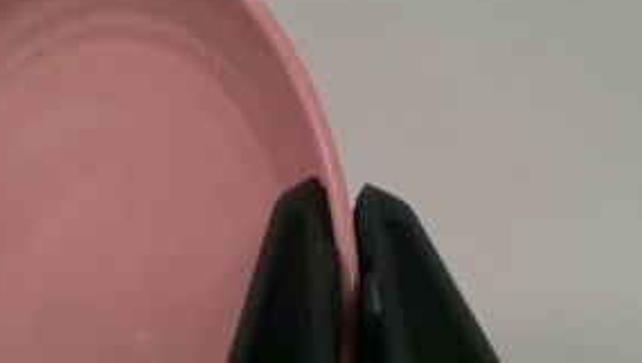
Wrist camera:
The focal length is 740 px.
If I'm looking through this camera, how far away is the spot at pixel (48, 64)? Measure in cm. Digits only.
17.1
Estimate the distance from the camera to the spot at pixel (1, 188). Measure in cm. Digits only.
17.8
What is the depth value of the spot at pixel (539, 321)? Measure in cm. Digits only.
33.2
